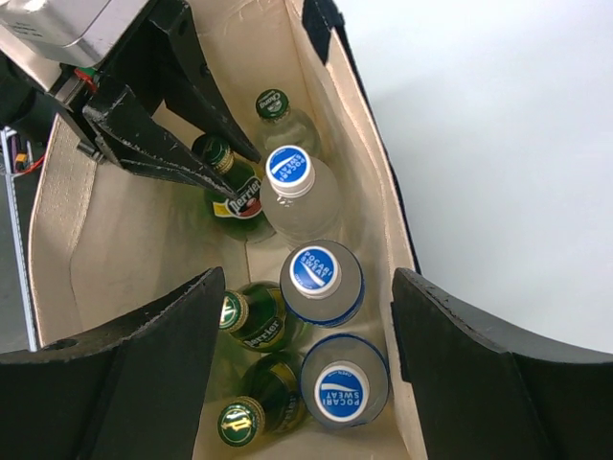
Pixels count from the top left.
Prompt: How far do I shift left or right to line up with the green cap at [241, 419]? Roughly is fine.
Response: 4 centimeters left.

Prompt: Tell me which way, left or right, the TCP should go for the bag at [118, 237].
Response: left

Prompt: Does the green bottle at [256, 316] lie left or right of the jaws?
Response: Left for the green bottle at [256, 316].

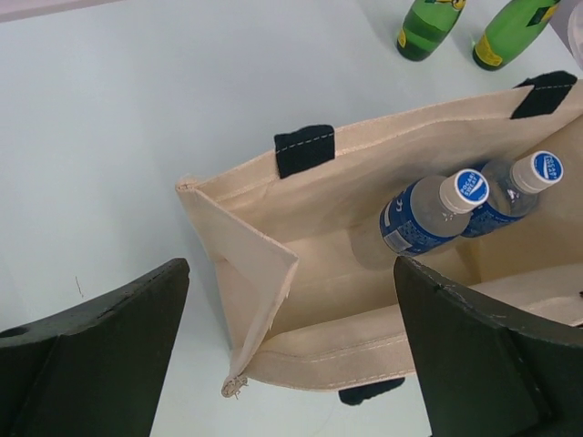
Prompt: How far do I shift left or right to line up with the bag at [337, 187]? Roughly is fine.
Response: 4 centimeters right.

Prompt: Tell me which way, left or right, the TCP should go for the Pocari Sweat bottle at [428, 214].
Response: right

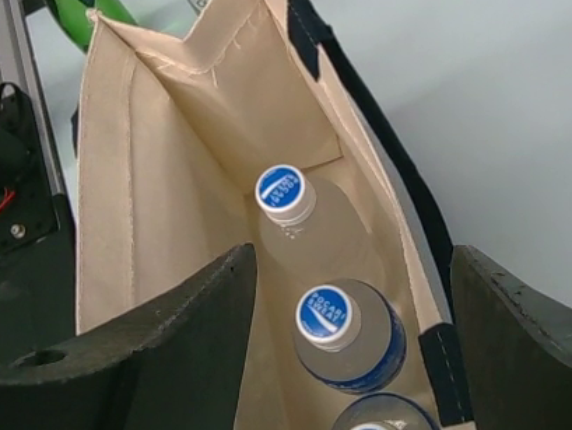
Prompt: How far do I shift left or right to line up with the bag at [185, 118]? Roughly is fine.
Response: 12 centimeters left.

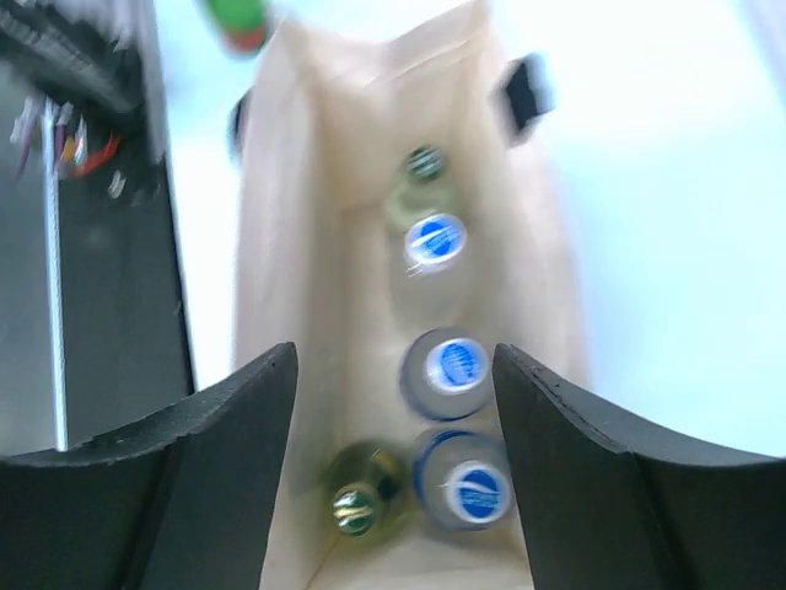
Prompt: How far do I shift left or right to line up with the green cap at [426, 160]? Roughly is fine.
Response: 2 centimeters right.

